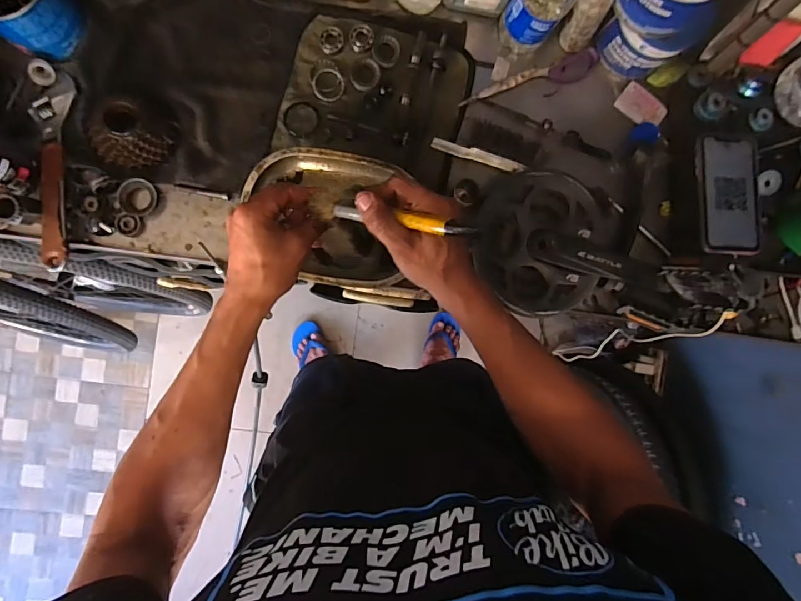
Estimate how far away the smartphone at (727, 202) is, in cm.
55.4
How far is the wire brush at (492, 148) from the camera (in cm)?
57.4
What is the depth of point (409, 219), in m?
0.400
